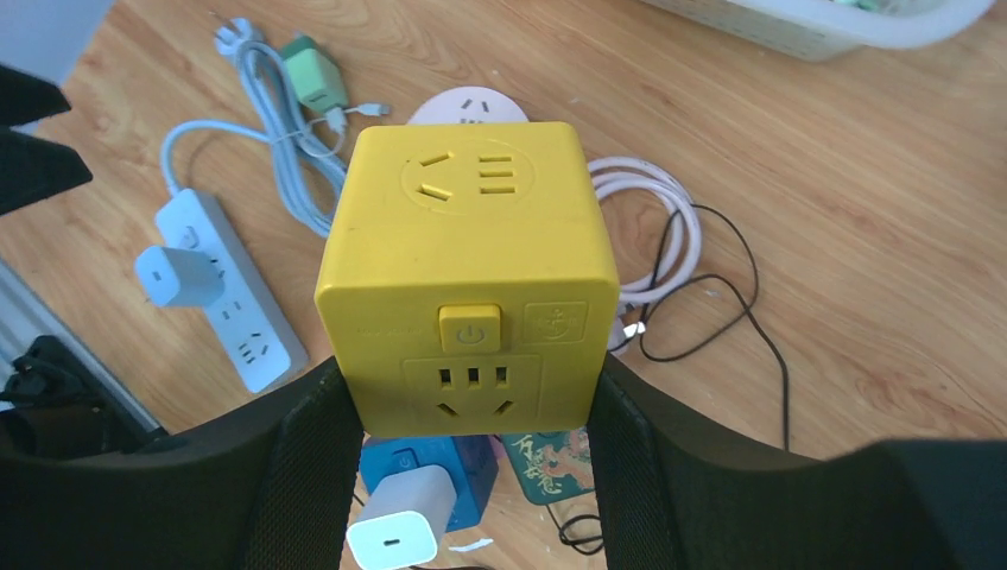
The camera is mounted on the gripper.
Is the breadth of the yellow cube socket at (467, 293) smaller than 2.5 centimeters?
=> No.
